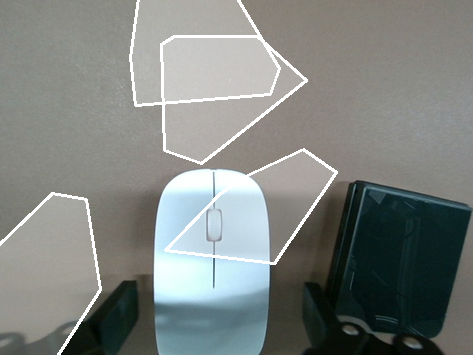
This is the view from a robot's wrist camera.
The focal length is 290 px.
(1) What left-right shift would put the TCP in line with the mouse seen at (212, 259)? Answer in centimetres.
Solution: Left: 0.3 cm.
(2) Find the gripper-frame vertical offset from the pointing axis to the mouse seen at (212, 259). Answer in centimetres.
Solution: Up: 2.5 cm.
